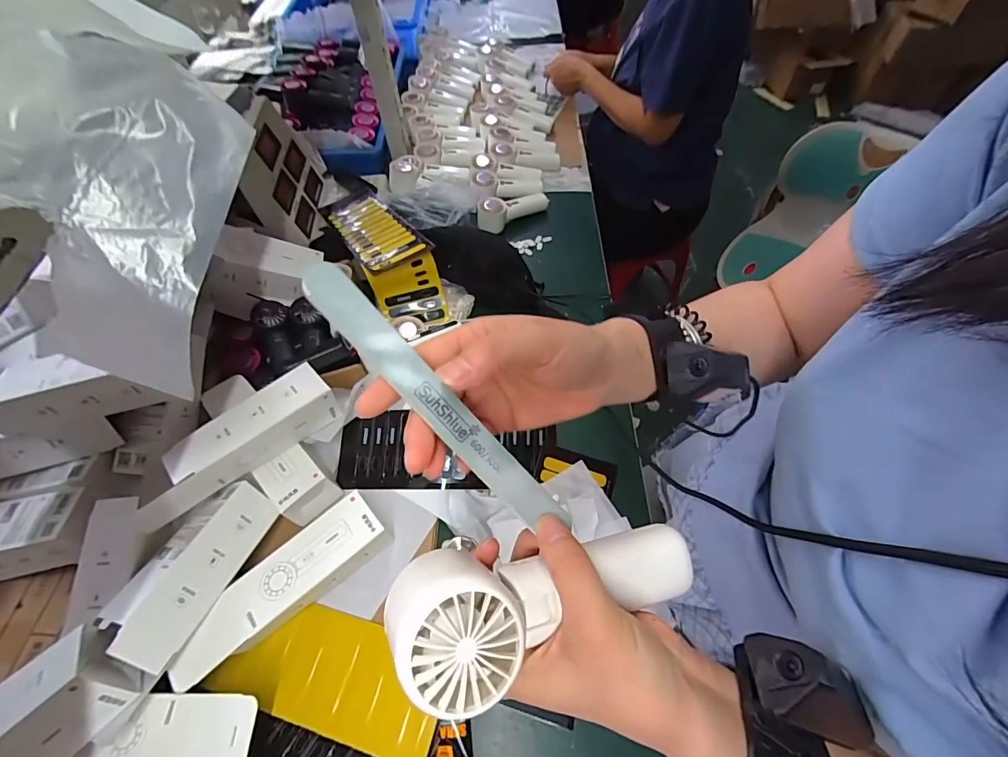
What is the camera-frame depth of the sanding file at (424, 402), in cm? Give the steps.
Edges: (308, 269), (539, 518)
True span across the line of sight ≈ 16.3 cm
Span in pixels = sqrt((539 - 308)^2 + (518 - 269)^2) = 340 px
Focal length ≈ 440 px
Depth = focal length * true span / span in pixels = 440 * 16.3 / 340 = 21.1 cm
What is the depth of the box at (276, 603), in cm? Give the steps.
Edges: (167, 674), (374, 514)
True span across the line of sight ≈ 30.0 cm
Span in pixels = sqrt((374 - 167)^2 + (674 - 514)^2) = 262 px
Depth = focal length * true span / span in pixels = 440 * 30.0 / 262 = 50.4 cm
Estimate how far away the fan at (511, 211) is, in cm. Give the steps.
Edges: (476, 214), (547, 208)
True span across the line of sight ≈ 14.7 cm
Span in pixels = sqrt((547 - 476)^2 + (214 - 208)^2) = 71 px
Depth = focal length * true span / span in pixels = 440 * 14.7 / 71 = 91.1 cm
